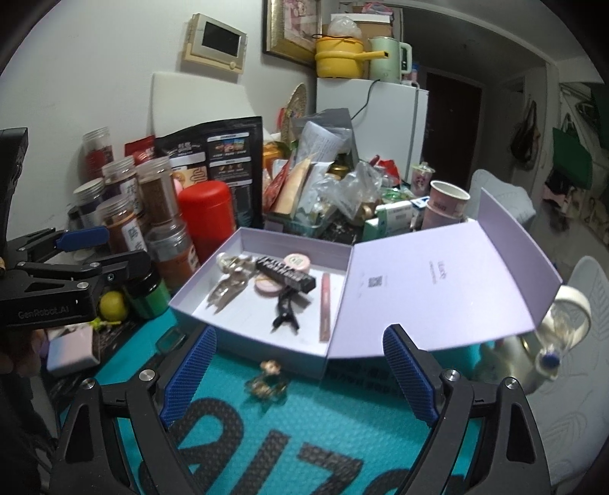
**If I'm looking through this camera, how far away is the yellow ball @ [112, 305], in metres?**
Roughly 0.293 m.

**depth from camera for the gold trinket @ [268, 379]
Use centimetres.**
Roughly 25.4 cm.

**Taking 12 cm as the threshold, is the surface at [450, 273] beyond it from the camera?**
Yes.

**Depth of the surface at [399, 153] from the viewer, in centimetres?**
Roughly 91.3 cm.

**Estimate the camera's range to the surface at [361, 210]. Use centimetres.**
Roughly 55.7 cm.

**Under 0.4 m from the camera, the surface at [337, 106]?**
No.

